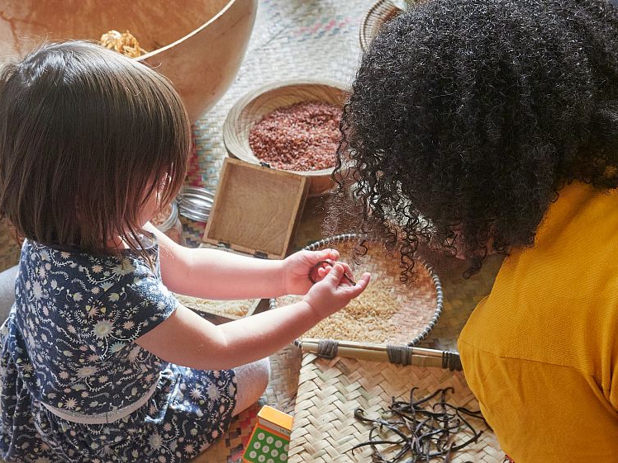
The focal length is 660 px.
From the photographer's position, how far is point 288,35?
2279 millimetres

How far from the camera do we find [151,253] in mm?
1094

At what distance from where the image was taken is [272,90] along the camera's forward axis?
70.7 inches

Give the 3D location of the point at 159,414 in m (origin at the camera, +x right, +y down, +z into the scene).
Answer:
(-0.27, 0.33, 1.18)

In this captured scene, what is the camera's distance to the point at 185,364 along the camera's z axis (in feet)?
3.41

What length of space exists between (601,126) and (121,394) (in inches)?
33.1

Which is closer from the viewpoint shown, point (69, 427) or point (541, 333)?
point (541, 333)

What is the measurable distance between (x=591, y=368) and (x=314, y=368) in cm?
55

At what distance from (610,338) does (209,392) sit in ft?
2.51

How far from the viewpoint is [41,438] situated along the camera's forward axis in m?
1.19

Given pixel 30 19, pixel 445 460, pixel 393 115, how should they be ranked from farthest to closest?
pixel 30 19, pixel 445 460, pixel 393 115

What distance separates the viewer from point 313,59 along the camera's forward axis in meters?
2.18

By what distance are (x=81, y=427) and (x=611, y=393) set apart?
84 centimetres

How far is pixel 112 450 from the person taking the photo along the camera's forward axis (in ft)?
3.75

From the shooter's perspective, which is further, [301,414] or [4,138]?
[301,414]

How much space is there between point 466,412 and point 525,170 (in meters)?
0.56

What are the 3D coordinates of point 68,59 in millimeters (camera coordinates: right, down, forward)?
(-322, -232, 882)

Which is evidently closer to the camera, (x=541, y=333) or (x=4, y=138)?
(x=541, y=333)

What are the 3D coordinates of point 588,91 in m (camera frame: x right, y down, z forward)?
(0.31, -0.15, 0.73)

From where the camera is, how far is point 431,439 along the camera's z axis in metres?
1.11

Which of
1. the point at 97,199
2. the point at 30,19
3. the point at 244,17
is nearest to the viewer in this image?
the point at 97,199

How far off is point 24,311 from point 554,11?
89 cm

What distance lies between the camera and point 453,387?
1170 mm
